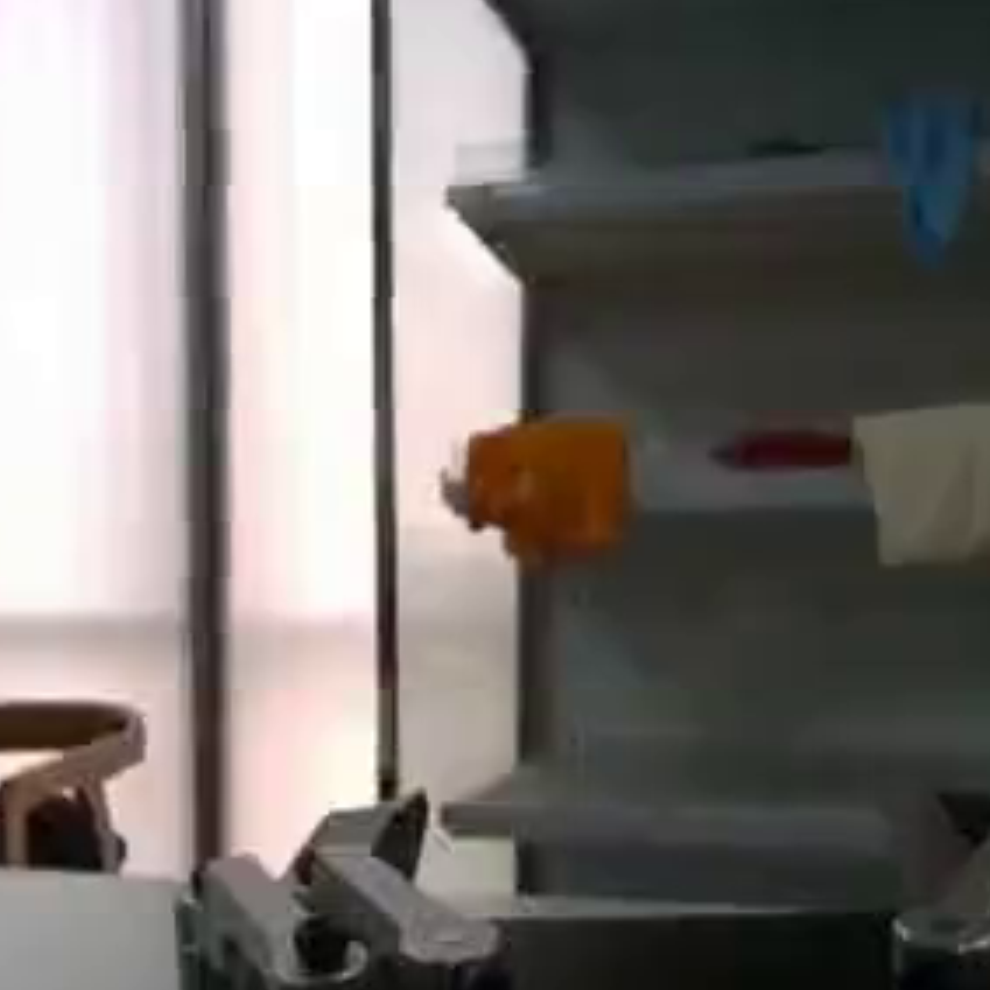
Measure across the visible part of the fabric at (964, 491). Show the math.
Physical size ≈ 15.7 cm
Edge pixels: (956, 405), (971, 558)
Size in pixels = √((971 − 956)² + (558 − 405)²) = 154 px
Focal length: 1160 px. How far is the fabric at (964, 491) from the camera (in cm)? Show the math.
Depth = focal length × physical size ÷ size in pixels = 1160 × 15.7 ÷ 154 = 118.3 cm
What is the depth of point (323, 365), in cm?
200.7
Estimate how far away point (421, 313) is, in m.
1.289
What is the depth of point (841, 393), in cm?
160.1
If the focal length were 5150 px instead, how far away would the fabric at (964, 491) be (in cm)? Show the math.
Depth = focal length × physical size ÷ size in pixels = 5150 × 15.7 ÷ 154 = 525.0 cm
